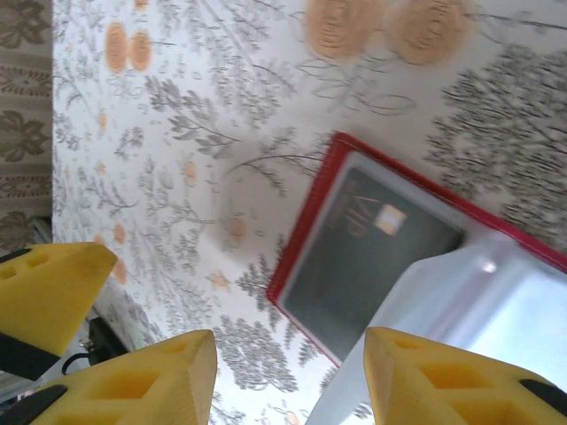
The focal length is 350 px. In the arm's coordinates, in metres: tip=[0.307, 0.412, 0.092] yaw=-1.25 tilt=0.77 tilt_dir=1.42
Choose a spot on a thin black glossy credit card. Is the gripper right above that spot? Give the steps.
Thin black glossy credit card: at (375, 232)
Spot straight below the gripper: (394, 281)
Error right in the picture ≈ -0.008 m
Error up in the picture ≈ 0.020 m
Picture right, in the arm's axes = (cos(yaw), sin(yaw)) = (cos(-1.25), sin(-1.25)) = (0.315, -0.949)
Picture up, in the arm's axes = (-sin(yaw), cos(yaw)) = (0.949, 0.315)
Move = error right × picture right + error up × picture up = -0.008 × (0.315, -0.949) + 0.020 × (0.949, 0.315) = (0.016, 0.014) m
Target = tip + move = (0.307, 0.412) + (0.016, 0.014) = (0.323, 0.426) m
Distance to move = √(0.016² + 0.014²) = 0.021 m
Lined up (within 0.02 m)? 0.021 ≥ 0.02, so no
